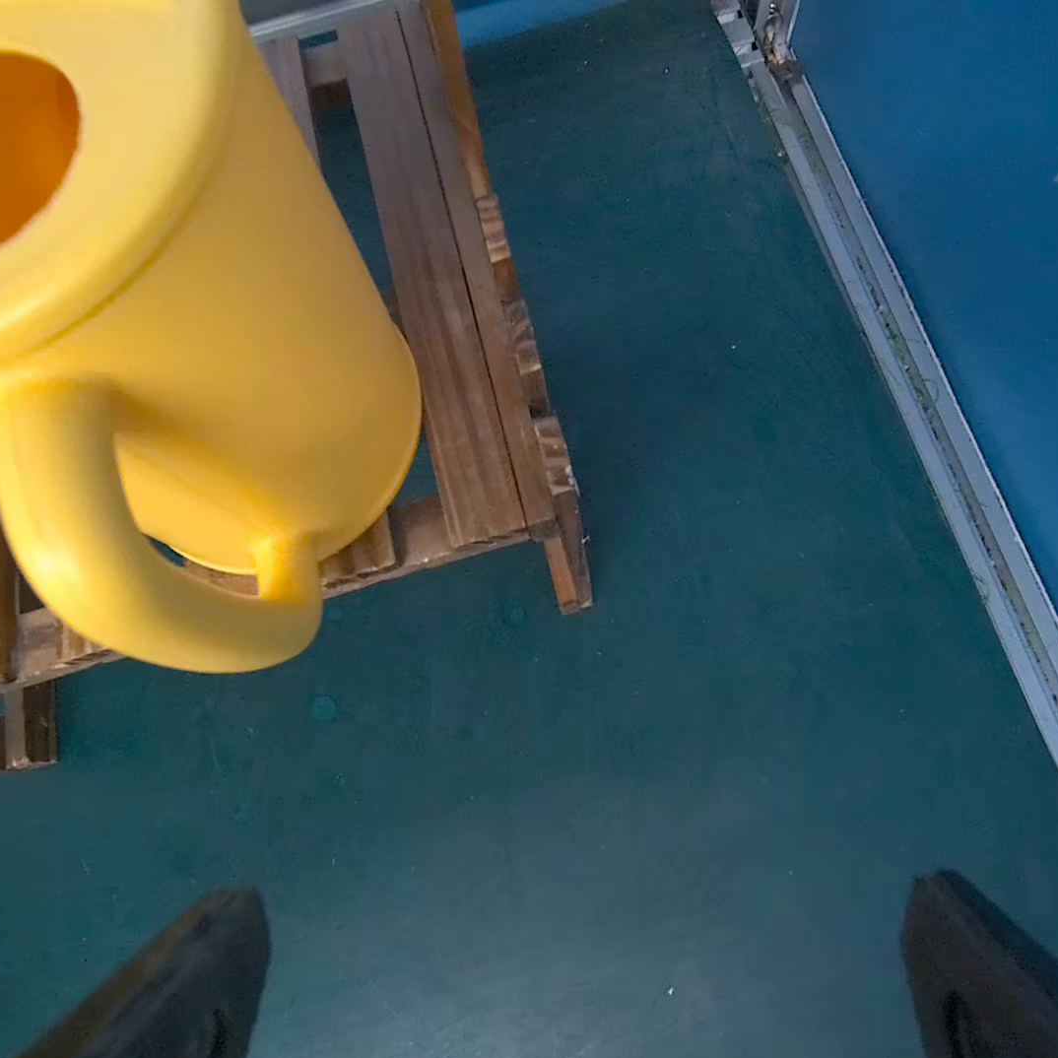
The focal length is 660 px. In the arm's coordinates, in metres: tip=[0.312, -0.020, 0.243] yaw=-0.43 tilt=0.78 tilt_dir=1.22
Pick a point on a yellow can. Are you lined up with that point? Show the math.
Yellow can: at (141, 387)
Where the gripper would land if lowered straight down: (595, 848)
Gap right in the picture: about -0.074 m
Gap up in the picture: about 0.080 m
Picture right, in the arm's axes = (cos(yaw), sin(yaw)) = (cos(-0.43), sin(-0.43)) = (0.909, -0.417)
Picture up, in the arm's axes = (-sin(yaw), cos(yaw)) = (0.417, 0.909)
Move = gap right * picture right + gap up * picture up = -0.074 * (0.909, -0.417) + 0.080 * (0.417, 0.909) = (-0.034, 0.104) m
Target = tip + move = (0.312, -0.020) + (-0.034, 0.104) = (0.278, 0.084) m
Length of the move = sqrt((-0.034)^2 + 0.104^2) = 0.109 m
Lined up (within 0.02 m)? 0.109 >= 0.02, so no
